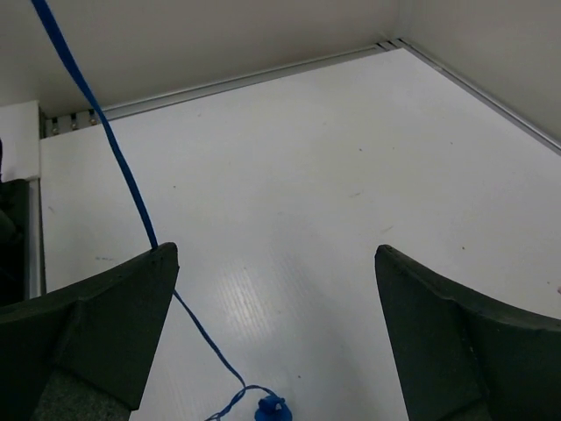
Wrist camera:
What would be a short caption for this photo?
Blue ribbon hanging near a robot gripper

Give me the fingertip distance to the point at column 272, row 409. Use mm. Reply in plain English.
Looks like 212 mm.

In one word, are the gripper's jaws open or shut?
Open

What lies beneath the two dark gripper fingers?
A flat, pale surface lies beneath the gripper fingers.

